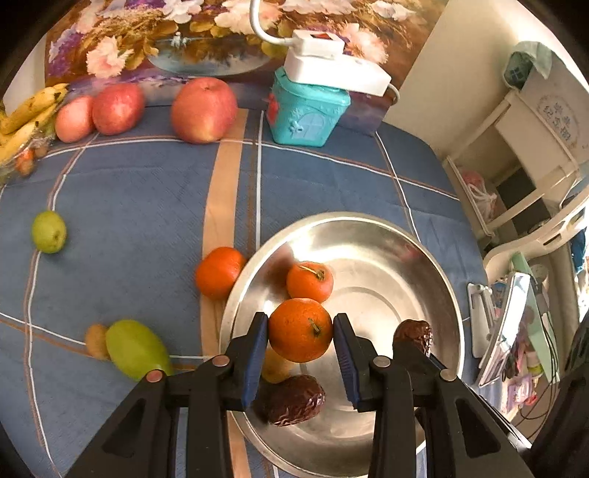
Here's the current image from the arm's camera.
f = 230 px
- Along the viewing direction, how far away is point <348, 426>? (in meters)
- 0.147 m.
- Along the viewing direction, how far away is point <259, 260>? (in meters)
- 0.149 m.
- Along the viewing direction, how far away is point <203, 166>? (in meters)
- 0.195 m.
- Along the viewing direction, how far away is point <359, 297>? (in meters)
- 0.198 m.
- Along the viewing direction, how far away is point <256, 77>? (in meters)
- 0.221 m.
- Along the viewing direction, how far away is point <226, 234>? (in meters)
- 0.174 m.
